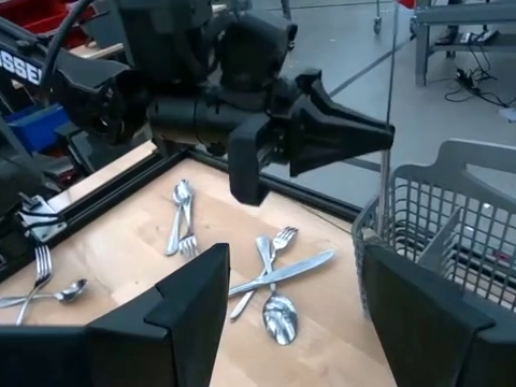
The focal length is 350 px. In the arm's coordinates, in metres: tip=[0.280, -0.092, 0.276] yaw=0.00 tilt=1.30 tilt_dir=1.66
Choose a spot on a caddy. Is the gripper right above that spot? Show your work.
Caddy: at (501, 247)
Where the gripper would land: below the picture
Gap right in the picture: about 0.145 m
Gap up in the picture: about 0.135 m
Picture right, in the arm's axes = (cos(yaw), sin(yaw)) = (cos(0.00), sin(0.00)) = (1.000, 0.000)
Picture up, in the arm's axes = (-sin(yaw), cos(yaw)) = (0.000, 1.000)
Move = gap right * picture right + gap up * picture up = 0.145 * (1.000, 0.000) + 0.135 * (0.000, 1.000) = (0.145, 0.135) m
Goal = tip + move = (0.280, -0.092) + (0.145, 0.135) = (0.425, 0.043) m
Distance to move = sqrt(0.145^2 + 0.135^2) = 0.198 m
Lined up (within 0.02 m)? 0.198 >= 0.02, so no
